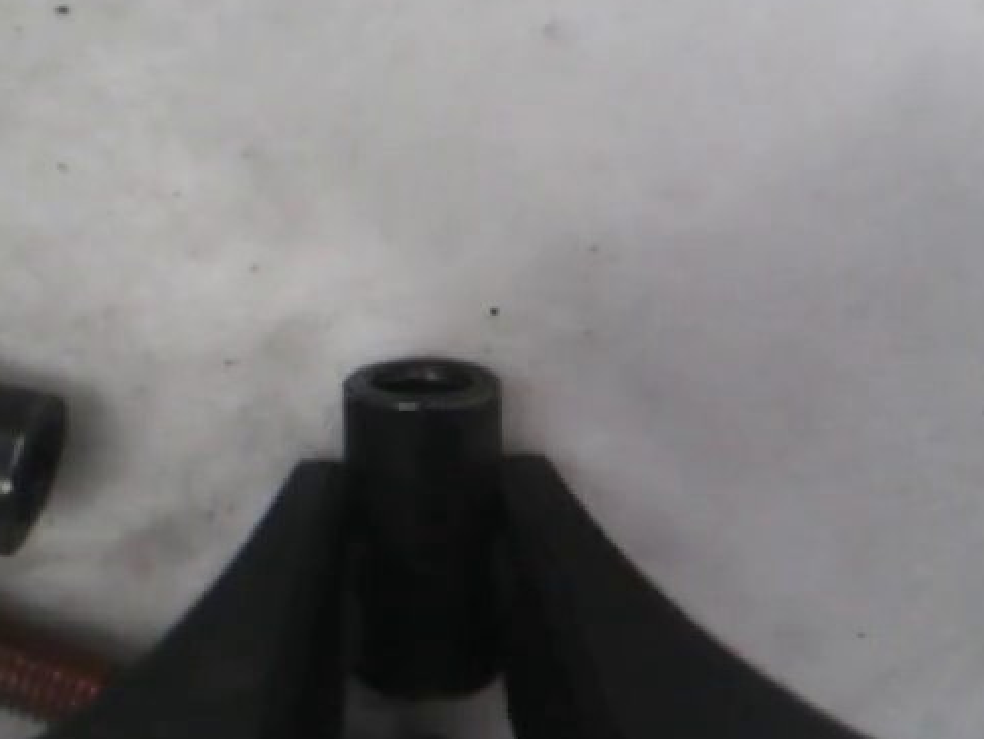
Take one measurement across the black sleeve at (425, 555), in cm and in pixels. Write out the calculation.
Actual size ~ 3.6 cm
Endpoints: (421, 359), (428, 697)
Size in the image = sqrt((428 - 421)**2 + (697 - 359)**2) = 338 px
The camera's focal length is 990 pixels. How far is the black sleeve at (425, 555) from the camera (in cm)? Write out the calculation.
Depth = focal length * actual size / size in the image = 990 * 3.6 / 338 = 10.5 cm
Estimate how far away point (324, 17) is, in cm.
11.4
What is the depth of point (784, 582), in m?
0.129
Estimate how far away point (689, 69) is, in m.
0.117
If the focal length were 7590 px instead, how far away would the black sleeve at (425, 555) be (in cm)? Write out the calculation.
Depth = focal length * actual size / size in the image = 7590 * 3.6 / 338 = 80.8 cm
